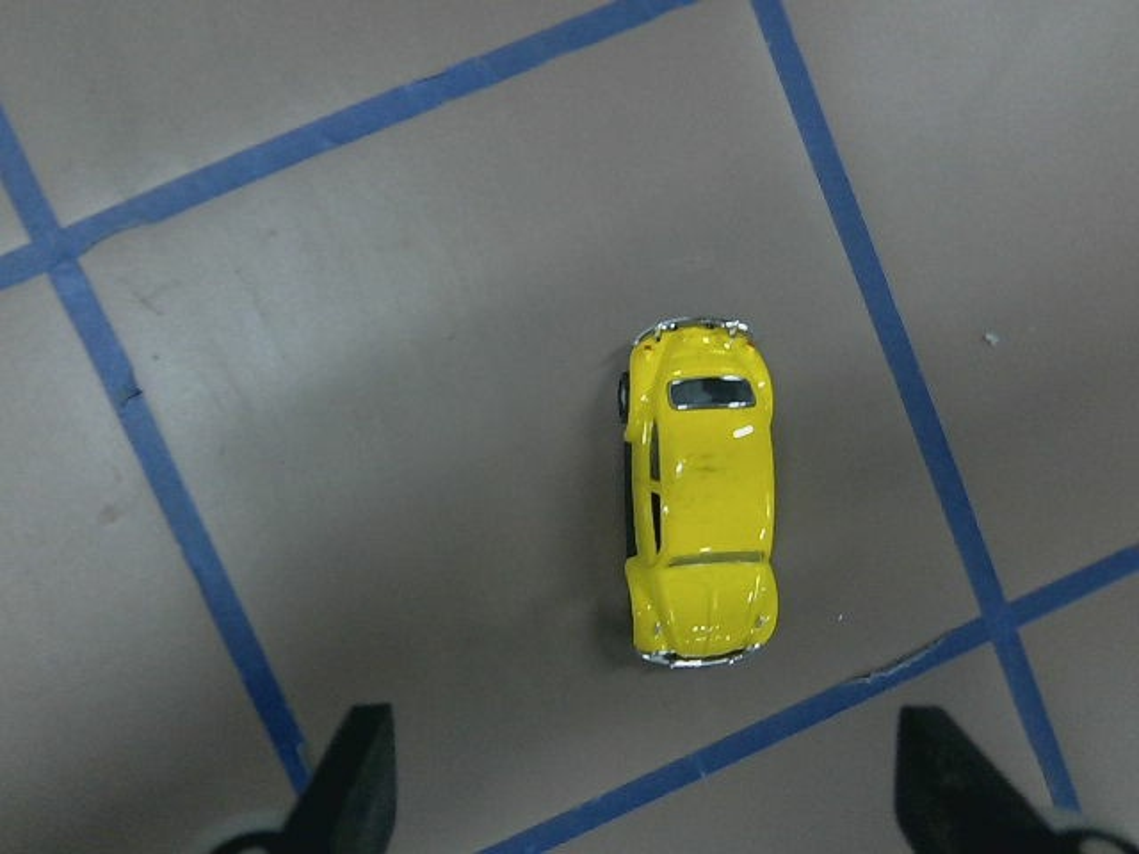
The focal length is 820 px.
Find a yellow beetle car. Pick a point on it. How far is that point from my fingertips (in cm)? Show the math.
Where the fingertips would meet: at (638, 725), depth ≈ 16.0 cm
Yellow beetle car: at (694, 390), depth ≈ 24.1 cm
Ahead = object depth − fingertip depth = 24.1 − 16.0 = 8.1 cm
Right of the fingertips ≈ 2.3 cm
Down from the fingertips ≈ -6.9 cm
Distance = √(ahead² + right² + down²) = √(8.1² + 2.3² + (-6.9)²) = 10.9 cm
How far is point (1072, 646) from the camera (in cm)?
27.7
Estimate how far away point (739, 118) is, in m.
0.255
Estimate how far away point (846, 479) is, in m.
0.266
